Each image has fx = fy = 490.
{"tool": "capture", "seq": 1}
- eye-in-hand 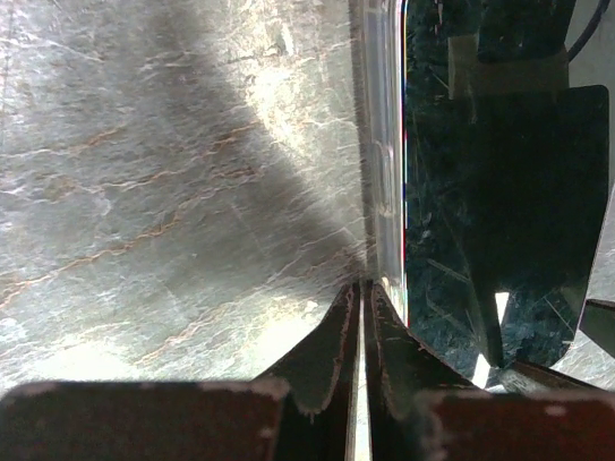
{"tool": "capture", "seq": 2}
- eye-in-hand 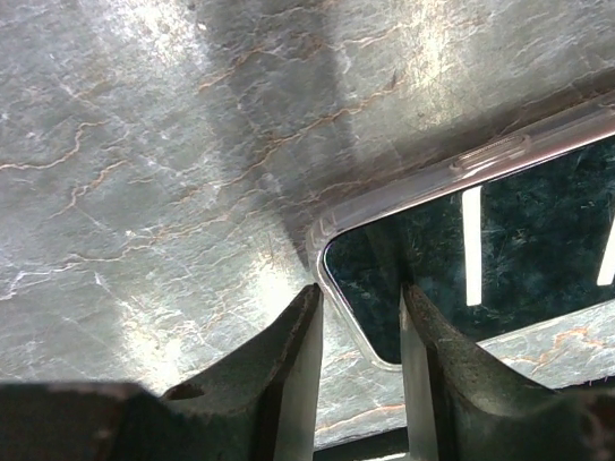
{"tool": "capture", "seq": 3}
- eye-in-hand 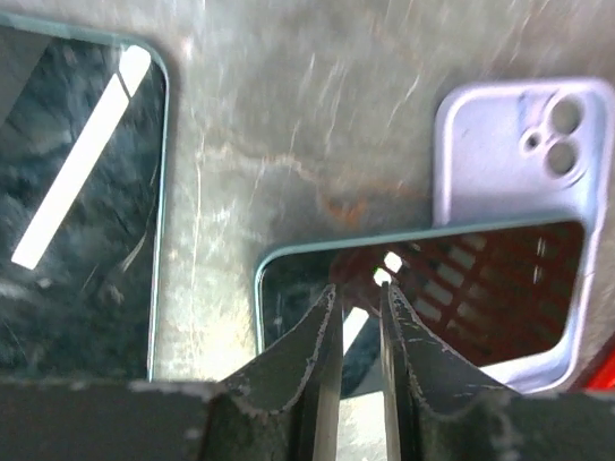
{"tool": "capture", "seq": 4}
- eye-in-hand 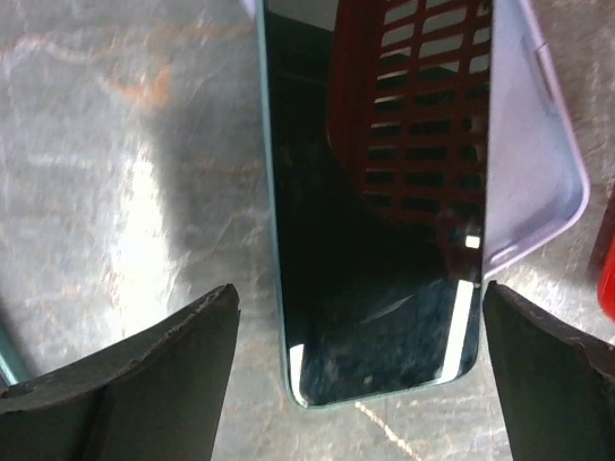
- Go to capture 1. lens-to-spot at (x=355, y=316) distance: 11.7 cm
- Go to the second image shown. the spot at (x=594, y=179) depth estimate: 12.2 cm
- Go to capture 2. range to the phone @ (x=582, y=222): 13.1 cm
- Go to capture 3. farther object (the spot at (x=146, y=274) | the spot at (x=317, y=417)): the spot at (x=146, y=274)
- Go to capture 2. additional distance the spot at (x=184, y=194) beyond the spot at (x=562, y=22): 2.4 cm
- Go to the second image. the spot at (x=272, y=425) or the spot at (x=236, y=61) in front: the spot at (x=272, y=425)
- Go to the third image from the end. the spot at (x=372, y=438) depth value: 22.6 cm
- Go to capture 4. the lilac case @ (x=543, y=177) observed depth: 17.1 cm
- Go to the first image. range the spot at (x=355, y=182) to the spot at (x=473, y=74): 4.1 cm
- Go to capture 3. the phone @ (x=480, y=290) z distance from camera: 19.9 cm
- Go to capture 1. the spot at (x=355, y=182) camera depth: 13.2 cm
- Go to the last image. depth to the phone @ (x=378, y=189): 14.9 cm
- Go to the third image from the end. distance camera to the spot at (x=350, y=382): 19.4 cm
